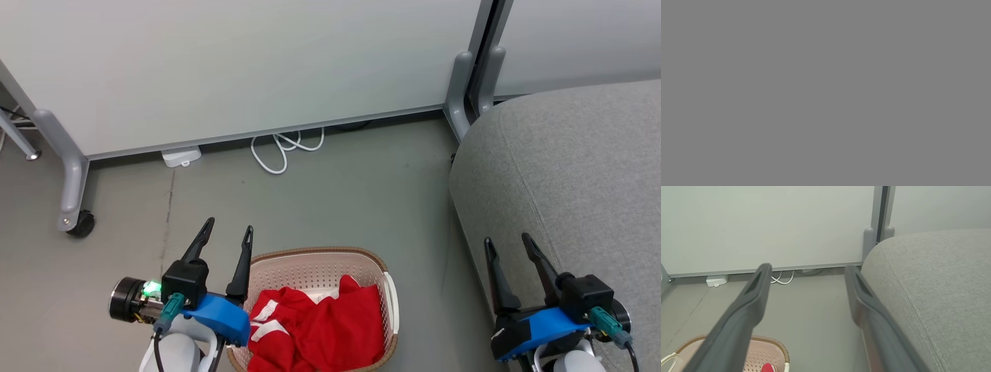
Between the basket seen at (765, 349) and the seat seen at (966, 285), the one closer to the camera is the seat.
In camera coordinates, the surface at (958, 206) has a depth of 70.3 centimeters.
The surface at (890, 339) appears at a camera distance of 6.7 centimeters.
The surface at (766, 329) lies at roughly 67.5 centimeters from the camera.
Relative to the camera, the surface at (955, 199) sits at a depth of 68.5 centimeters.
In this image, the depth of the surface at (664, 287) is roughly 87.1 centimeters.
